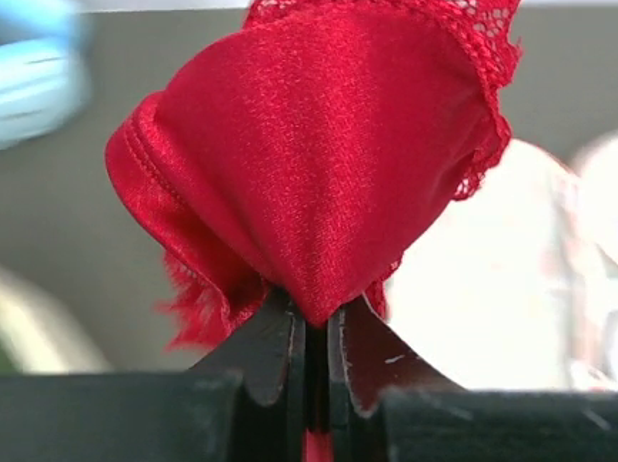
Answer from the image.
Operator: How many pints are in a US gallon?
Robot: Eight pints
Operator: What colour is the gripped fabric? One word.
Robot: Red
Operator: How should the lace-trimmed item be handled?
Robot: Grip it gently and lift it slowly so the lace doesn't snag or tear.
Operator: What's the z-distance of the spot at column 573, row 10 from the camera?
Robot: About 619 mm.
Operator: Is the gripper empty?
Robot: No, it's holding fabric.
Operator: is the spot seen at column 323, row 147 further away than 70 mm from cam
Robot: Yes.
